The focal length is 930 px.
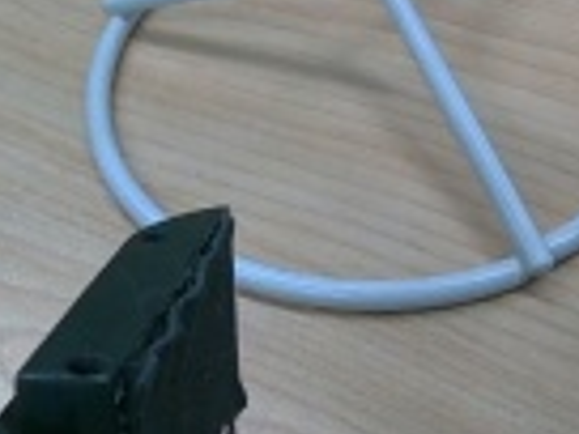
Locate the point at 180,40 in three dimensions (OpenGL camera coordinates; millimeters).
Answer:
(-25, 42, -228)

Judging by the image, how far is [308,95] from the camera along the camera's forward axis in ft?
0.690

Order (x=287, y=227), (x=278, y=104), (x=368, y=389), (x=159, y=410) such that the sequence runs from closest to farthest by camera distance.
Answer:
1. (x=159, y=410)
2. (x=368, y=389)
3. (x=287, y=227)
4. (x=278, y=104)

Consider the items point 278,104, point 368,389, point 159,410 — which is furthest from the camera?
point 278,104

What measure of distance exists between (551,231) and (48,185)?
10.5cm

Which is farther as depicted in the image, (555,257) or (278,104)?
(278,104)

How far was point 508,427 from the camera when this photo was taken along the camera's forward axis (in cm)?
15.3

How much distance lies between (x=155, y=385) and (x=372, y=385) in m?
0.092

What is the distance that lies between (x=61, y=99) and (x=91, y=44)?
0.019 metres

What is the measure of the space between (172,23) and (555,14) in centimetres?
9.4

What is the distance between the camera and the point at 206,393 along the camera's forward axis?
3.60 inches

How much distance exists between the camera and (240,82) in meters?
0.216

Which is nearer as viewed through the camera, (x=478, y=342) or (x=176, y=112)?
(x=478, y=342)

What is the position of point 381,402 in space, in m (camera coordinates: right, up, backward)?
(0.016, -0.032, -0.160)

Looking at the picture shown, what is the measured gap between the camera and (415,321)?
0.169m

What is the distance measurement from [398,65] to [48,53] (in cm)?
8.4

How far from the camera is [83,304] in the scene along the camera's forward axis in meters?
0.083

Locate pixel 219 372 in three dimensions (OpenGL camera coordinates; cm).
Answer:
(-0.7, -1.6, -9.6)

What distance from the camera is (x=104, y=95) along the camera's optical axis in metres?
0.213

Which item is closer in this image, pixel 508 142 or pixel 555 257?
pixel 555 257

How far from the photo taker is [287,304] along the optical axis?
0.175 meters

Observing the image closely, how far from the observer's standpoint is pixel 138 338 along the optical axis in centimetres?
7.6

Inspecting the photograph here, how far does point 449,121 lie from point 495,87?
3.0cm
